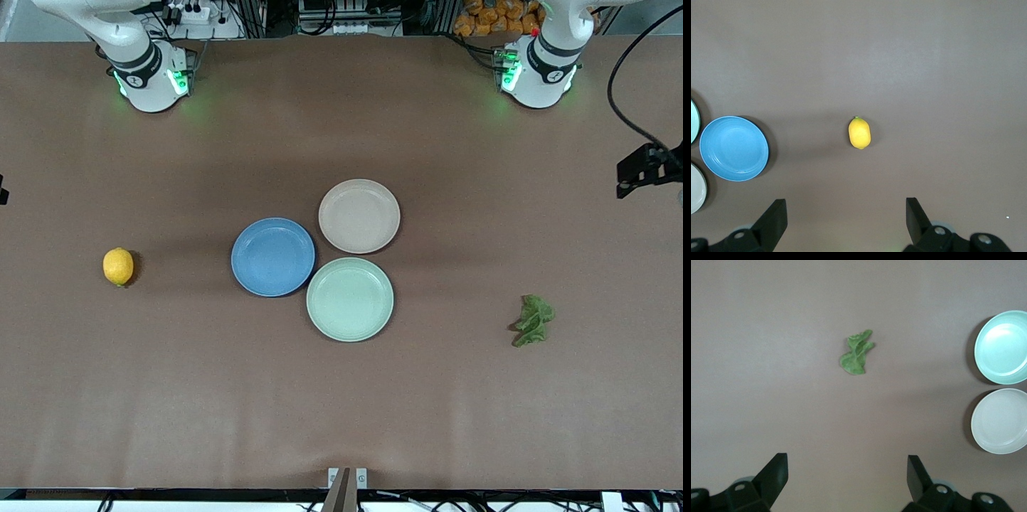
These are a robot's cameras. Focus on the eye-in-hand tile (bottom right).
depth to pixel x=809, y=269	53.7 centimetres
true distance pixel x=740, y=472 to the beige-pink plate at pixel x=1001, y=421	80.5 centimetres
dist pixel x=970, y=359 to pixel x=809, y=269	51.2 centimetres
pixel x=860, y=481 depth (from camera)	62.9 centimetres
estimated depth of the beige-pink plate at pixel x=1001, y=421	60.2 centimetres
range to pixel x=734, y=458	61.2 centimetres
